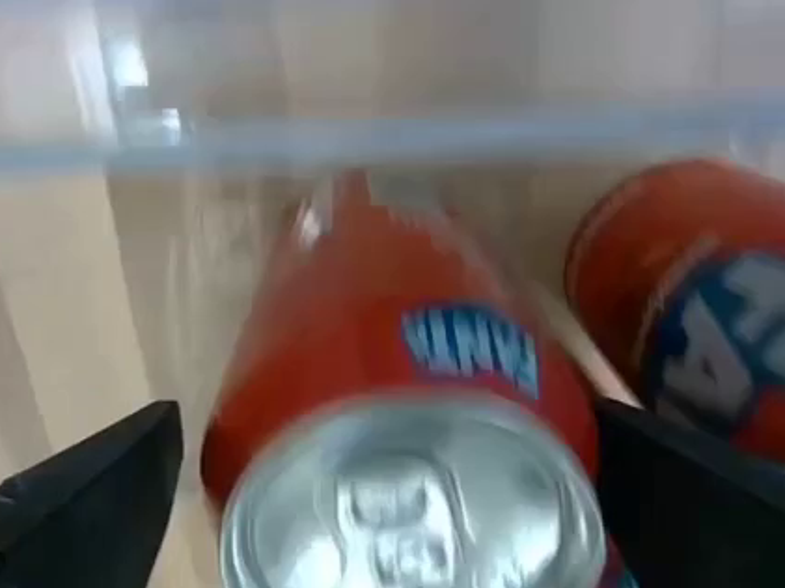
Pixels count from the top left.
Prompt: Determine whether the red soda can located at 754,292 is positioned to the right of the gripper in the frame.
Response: Yes

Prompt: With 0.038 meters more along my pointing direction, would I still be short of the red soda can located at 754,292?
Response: No

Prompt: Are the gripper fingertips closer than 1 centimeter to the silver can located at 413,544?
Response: No

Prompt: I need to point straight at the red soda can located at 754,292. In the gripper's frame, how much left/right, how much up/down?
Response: Right by 0.070 meters, then up by 0.022 meters

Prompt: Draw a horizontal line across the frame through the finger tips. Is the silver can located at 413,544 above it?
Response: No

